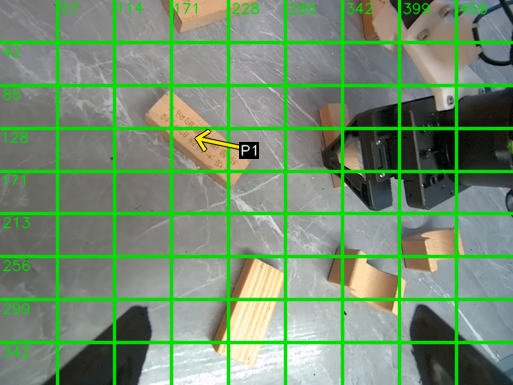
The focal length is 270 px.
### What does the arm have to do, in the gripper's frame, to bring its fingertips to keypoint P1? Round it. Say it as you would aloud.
Left by six centimetres, then up by two centimetres, then forward by twelve centimetres.

